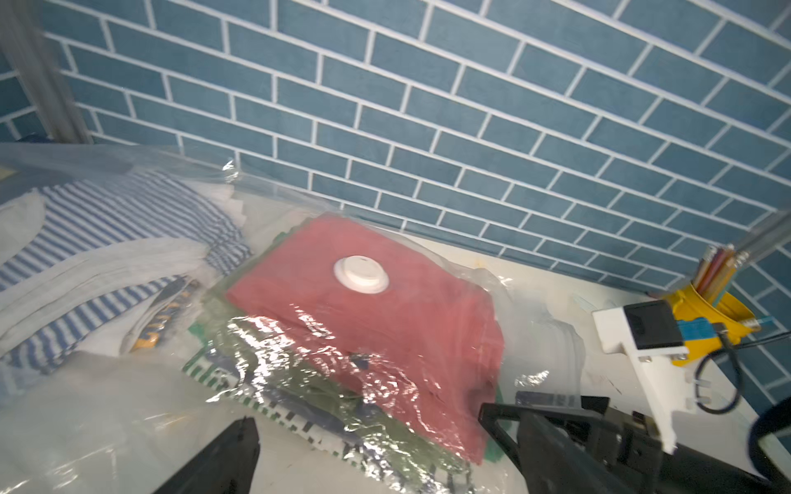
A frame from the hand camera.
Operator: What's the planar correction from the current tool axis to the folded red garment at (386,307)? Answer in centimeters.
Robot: Left by 0.1 centimeters, down by 7.4 centimeters.
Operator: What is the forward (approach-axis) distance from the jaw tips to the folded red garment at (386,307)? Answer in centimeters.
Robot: Approximately 15.0 centimeters.
